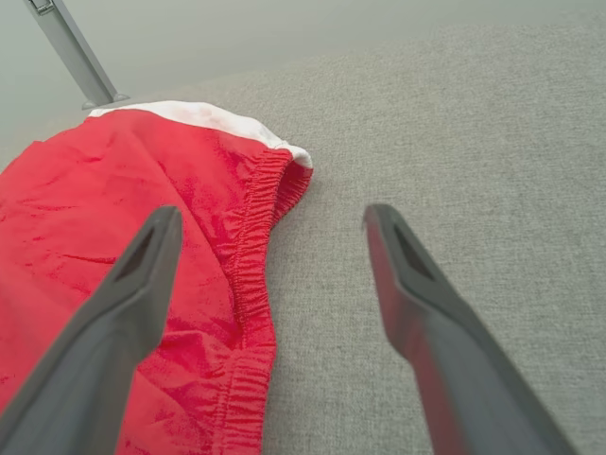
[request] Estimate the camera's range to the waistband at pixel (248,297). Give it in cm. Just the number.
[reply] 20.8
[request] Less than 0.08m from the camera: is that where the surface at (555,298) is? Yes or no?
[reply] No
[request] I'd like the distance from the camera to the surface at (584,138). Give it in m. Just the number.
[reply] 0.231
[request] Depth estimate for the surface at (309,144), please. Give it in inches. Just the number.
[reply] 11.5
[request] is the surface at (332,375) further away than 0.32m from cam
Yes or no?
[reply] No
